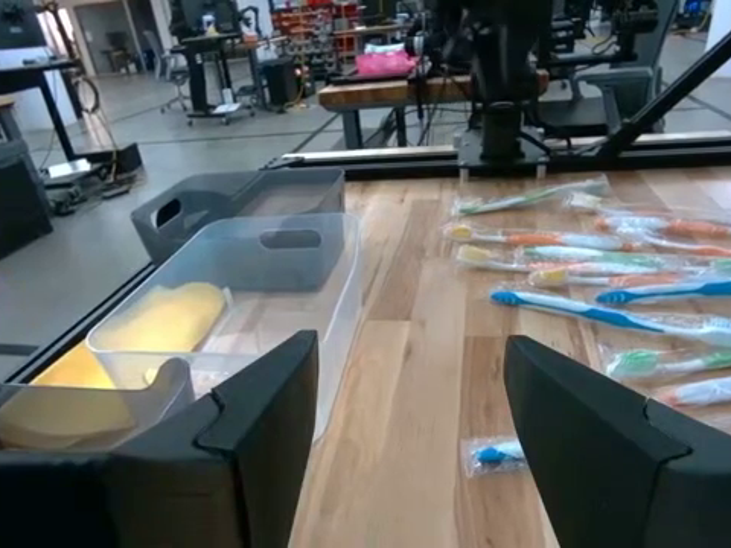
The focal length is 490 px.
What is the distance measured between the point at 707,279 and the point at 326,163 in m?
0.572

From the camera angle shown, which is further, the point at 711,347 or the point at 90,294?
the point at 90,294

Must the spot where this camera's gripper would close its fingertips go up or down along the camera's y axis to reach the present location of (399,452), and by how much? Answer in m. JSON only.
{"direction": "down", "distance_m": 0.086}

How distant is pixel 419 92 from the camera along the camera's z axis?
1.667 m

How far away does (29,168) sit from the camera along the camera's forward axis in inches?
125.37

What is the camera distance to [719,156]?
2.135ft

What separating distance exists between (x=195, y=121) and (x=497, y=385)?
17.857 feet

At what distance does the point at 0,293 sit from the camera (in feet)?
8.540

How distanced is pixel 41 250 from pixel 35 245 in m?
0.111

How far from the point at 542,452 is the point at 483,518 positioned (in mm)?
184

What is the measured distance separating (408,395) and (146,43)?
5539mm

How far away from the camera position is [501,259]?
19.12 inches

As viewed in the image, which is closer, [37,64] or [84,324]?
[84,324]

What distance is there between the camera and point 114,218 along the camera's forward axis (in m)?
3.448

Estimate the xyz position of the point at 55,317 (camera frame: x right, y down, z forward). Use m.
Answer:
(-1.454, 0.204, 2.312)

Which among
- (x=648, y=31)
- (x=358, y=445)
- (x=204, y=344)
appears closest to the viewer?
(x=358, y=445)

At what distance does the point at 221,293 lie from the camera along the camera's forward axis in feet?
1.560

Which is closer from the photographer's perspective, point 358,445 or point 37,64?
point 358,445

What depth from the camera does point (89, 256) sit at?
2.903 metres

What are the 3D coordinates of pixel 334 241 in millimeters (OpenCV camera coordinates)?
(-28, -30, 453)

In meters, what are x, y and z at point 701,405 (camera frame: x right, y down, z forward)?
(0.201, 0.079, 0.290)

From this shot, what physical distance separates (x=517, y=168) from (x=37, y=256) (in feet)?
10.470

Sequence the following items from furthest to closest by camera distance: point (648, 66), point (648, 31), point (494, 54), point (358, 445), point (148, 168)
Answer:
point (148, 168) > point (648, 66) > point (648, 31) > point (494, 54) > point (358, 445)

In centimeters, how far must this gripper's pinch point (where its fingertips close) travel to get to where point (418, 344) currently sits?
27.5

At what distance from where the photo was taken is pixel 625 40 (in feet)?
5.302

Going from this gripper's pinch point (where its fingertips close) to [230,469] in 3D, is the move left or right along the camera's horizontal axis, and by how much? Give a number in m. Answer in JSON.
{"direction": "left", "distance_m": 0.027}

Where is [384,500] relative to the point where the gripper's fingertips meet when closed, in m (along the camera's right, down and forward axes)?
(-0.001, 0.101, 0.153)
